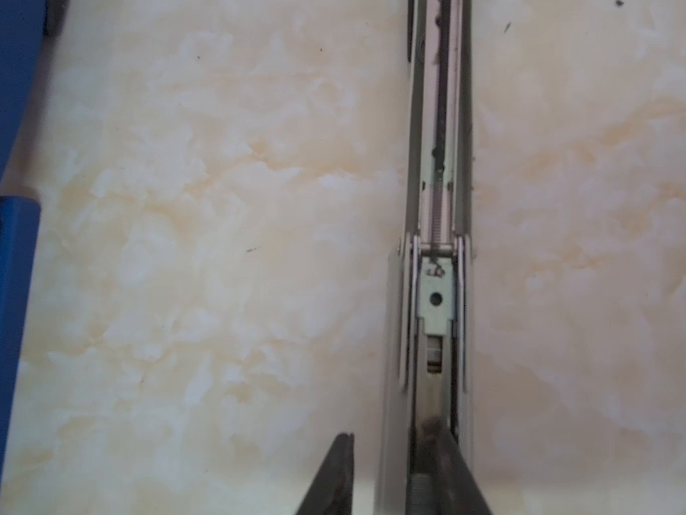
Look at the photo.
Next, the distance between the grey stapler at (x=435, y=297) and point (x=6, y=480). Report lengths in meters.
approx. 0.173m
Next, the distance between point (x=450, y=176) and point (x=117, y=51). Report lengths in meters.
approx. 0.165m
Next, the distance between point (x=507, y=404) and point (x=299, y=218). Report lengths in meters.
approx. 0.105m
